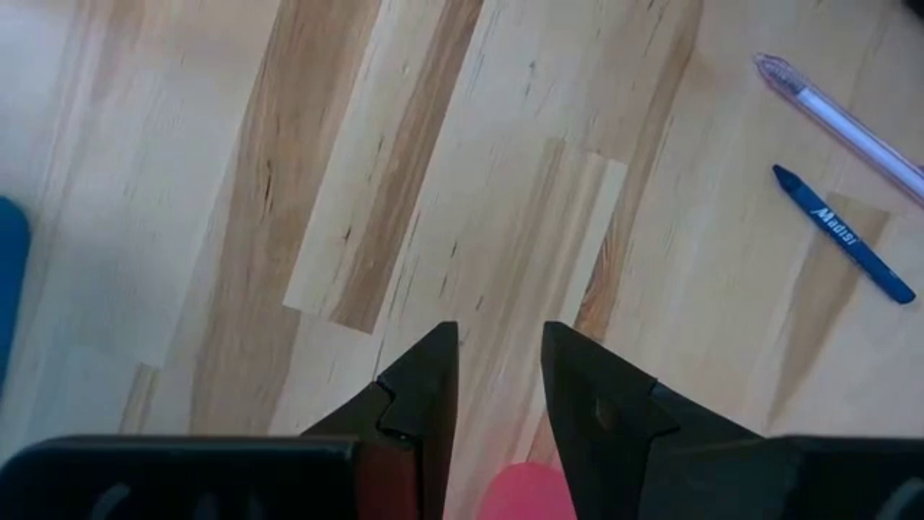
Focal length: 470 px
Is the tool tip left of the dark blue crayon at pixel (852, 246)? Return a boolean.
true
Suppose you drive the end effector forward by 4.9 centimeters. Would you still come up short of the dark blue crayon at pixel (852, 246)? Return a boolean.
true
